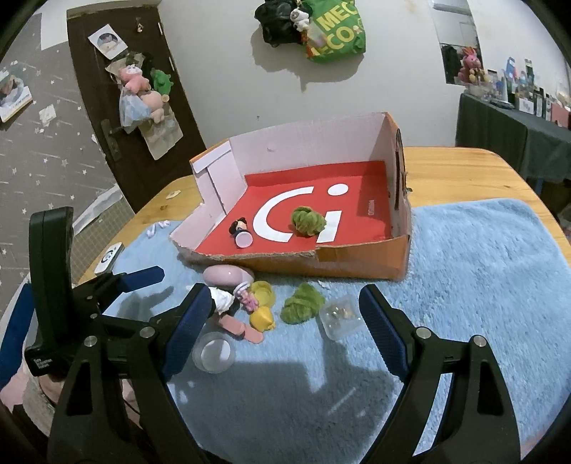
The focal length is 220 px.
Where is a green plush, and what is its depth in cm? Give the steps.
Position in the image: (306, 302)
Edge pixels: (291, 296), (312, 317)
Span in the image = √((312 − 291)² + (317 − 296)²) = 30 px
Physical span ≈ 2.4 cm
Distance from the camera = focal length × physical span / span in the image = 220 × 2.4 / 30 = 17.6 cm
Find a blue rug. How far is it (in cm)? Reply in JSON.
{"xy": [300, 397], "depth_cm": 12.7}
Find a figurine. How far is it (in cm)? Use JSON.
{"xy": [238, 229], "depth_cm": 27.3}
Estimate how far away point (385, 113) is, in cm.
25.9
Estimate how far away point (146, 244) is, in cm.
37.9
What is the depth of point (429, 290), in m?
0.159
